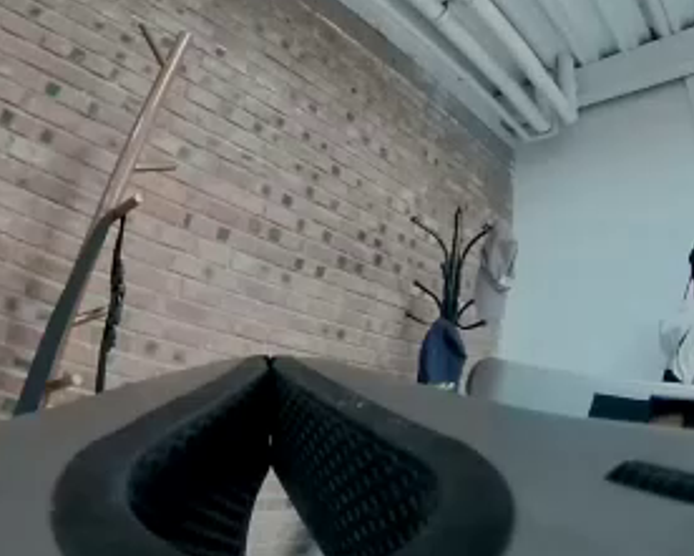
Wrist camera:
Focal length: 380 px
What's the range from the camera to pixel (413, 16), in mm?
1399 mm
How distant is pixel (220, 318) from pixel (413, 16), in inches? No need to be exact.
57 in
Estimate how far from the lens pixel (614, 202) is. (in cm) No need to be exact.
188 cm
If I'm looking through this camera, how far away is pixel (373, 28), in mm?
1469 mm
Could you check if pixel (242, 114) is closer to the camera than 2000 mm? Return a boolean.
true
